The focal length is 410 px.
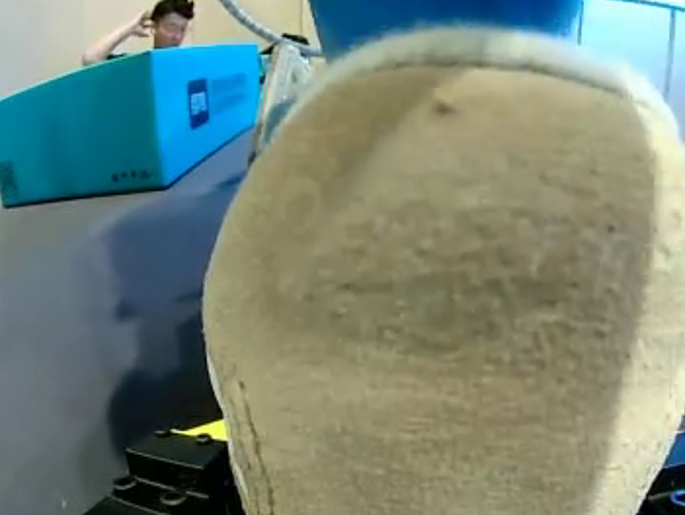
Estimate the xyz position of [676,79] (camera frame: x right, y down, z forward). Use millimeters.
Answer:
(1784, -1022, 1567)

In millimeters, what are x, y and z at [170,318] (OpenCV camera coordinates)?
(-93, 32, 206)

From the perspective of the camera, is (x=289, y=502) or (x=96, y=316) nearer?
(x=289, y=502)

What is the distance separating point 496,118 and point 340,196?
19mm

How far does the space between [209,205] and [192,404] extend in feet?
0.737

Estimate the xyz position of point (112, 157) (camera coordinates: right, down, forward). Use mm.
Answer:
(-250, -102, 381)

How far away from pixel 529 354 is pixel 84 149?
474mm

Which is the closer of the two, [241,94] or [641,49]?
[241,94]

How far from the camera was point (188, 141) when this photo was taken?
437 millimetres

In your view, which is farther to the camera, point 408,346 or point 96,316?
point 96,316

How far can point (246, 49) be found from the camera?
596mm

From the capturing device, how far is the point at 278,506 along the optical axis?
0.173 feet

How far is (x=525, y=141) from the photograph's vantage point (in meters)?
0.039

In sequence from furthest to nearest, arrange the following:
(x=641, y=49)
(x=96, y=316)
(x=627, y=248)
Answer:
(x=641, y=49) > (x=96, y=316) > (x=627, y=248)

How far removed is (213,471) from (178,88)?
1.396 feet

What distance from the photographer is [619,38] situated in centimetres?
155.1

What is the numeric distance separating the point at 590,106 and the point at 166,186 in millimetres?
420

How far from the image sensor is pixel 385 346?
0.147 ft

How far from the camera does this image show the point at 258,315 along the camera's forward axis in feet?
0.168

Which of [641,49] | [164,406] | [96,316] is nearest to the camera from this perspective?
[164,406]

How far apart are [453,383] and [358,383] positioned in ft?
0.036

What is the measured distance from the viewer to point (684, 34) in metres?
1.431

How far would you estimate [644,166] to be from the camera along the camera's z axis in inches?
1.43
